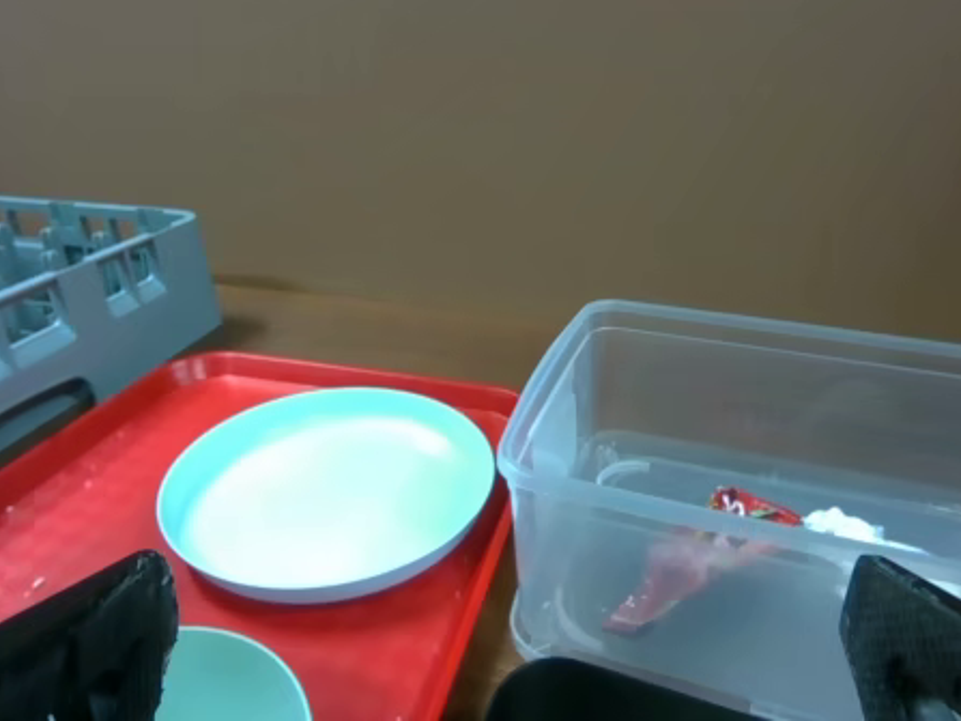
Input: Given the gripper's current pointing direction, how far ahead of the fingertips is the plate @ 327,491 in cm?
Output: 25.5 cm
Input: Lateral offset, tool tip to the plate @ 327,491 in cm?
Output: left: 10.7 cm
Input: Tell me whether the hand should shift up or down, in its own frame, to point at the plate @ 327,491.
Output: down
